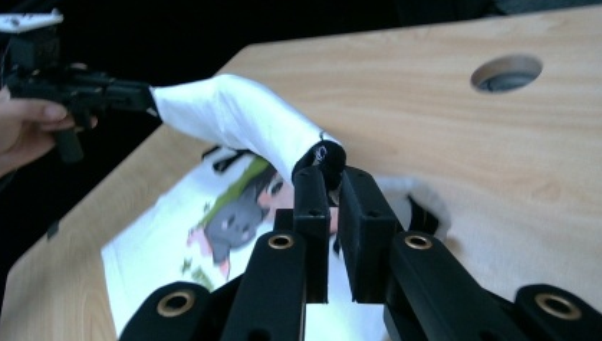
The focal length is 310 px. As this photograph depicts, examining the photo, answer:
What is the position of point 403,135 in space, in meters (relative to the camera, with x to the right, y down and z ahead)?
(0.087, -0.030, 0.267)

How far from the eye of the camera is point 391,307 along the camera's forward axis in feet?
0.238

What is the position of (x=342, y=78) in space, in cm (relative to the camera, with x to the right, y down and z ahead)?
(5.1, -11.3, 38.4)

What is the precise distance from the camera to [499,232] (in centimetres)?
17.8

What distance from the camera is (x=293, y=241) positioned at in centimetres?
7.1

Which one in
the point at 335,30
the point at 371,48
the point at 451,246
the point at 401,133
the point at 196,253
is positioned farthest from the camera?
the point at 335,30

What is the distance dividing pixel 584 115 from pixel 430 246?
0.207 m

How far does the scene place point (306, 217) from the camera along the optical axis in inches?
2.94

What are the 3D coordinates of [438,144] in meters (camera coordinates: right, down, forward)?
(0.107, -0.020, 0.242)

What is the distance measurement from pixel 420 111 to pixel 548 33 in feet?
0.395

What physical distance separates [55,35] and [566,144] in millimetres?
459

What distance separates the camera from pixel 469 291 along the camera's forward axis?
0.054m

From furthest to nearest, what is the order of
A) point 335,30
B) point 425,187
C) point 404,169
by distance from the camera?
point 335,30, point 404,169, point 425,187

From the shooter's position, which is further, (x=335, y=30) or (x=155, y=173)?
(x=335, y=30)

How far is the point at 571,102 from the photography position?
209 mm

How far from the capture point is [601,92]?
8.01 inches

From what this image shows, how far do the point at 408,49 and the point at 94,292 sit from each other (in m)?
0.446

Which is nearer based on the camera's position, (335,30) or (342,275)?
(342,275)

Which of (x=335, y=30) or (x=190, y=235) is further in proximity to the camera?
(x=335, y=30)

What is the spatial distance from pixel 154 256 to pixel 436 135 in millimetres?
299

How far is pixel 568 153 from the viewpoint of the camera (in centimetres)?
18.8

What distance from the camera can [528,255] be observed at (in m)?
0.163

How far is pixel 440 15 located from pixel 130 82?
1529 mm
